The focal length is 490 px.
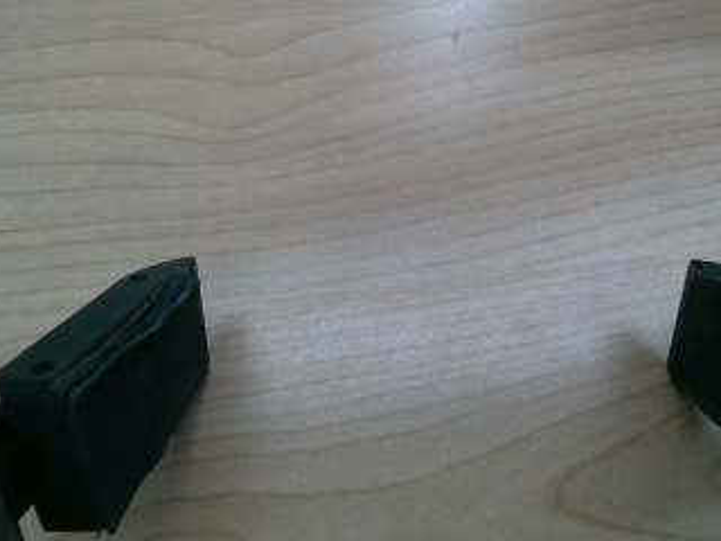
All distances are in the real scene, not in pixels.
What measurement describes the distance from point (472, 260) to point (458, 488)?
4.6cm

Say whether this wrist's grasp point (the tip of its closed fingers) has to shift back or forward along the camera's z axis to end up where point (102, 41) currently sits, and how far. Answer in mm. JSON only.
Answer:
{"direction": "forward", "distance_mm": 29}

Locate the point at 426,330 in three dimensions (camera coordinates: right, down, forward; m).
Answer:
(0.014, 0.012, 0.100)

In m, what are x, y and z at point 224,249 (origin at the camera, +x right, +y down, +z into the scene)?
(-0.030, -0.005, 0.110)

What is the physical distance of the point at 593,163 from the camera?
11.5cm

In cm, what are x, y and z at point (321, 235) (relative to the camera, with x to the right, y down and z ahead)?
(-0.9, -0.8, 11.1)

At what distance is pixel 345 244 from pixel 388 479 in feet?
0.161

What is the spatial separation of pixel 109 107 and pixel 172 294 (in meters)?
0.079

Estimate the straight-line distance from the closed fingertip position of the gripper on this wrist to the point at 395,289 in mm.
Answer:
12

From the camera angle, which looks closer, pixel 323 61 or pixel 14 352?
pixel 14 352

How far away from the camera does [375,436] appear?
0.092 meters

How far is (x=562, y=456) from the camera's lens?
0.088 metres

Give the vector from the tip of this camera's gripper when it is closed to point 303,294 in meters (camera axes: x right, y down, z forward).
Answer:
(-0.029, -0.001, -0.007)

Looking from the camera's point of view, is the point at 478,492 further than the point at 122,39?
No

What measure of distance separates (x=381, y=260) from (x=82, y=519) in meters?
0.068

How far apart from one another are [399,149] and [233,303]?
0.176ft

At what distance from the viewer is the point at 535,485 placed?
8.7 centimetres

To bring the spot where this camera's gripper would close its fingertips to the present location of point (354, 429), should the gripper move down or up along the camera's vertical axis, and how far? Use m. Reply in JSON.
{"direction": "down", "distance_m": 0.024}

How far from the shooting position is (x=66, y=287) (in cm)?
10.9

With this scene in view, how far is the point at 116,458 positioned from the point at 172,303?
0.076 ft

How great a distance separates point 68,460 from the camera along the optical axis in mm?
60

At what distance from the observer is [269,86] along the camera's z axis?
130 millimetres

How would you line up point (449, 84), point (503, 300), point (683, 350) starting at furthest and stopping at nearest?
point (449, 84) > point (503, 300) > point (683, 350)

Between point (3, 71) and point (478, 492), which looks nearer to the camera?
point (478, 492)

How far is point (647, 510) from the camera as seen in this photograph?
0.084 m

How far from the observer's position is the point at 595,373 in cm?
9.4

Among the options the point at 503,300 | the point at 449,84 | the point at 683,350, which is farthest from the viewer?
the point at 449,84
